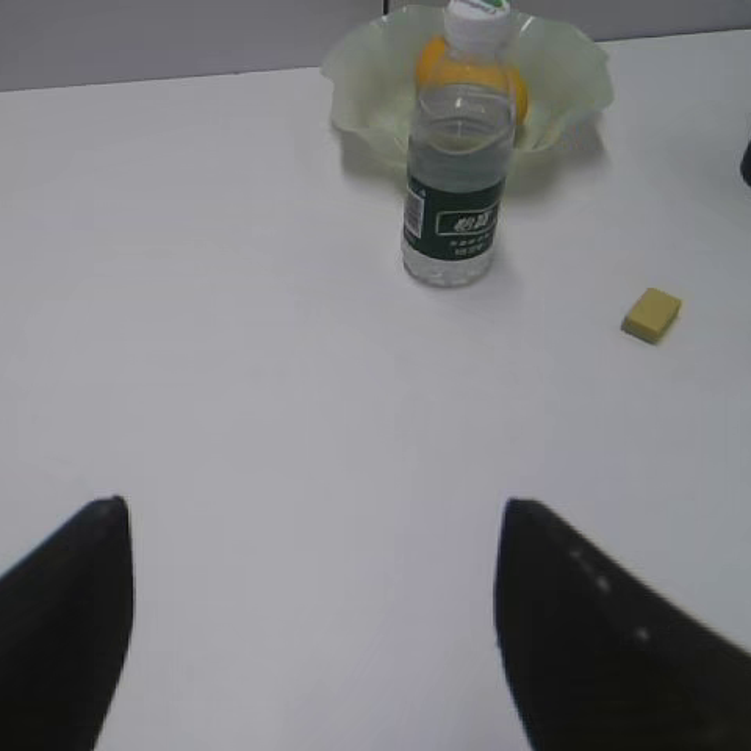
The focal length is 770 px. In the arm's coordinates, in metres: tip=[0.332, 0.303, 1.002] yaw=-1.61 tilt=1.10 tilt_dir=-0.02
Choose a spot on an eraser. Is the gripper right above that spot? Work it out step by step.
Eraser: at (653, 313)
Where the gripper would land: below the picture
Error right in the picture ≈ 0.200 m
Error up in the picture ≈ 0.263 m
Picture right, in the arm's axes = (cos(yaw), sin(yaw)) = (cos(-1.61), sin(-1.61)) = (-0.039, -0.999)
Picture up, in the arm's axes = (-sin(yaw), cos(yaw)) = (0.999, -0.039)
Move = error right × picture right + error up × picture up = 0.200 × (-0.039, -0.999) + 0.263 × (0.999, -0.039) = (0.255, -0.210) m
New position = tip + move = (0.332, 0.303) + (0.255, -0.210) = (0.587, 0.093) m
Distance to move = √(0.255² + (-0.210)²) = 0.330 m
Lined up (within 0.02 m)? 0.330 ≥ 0.02, so no
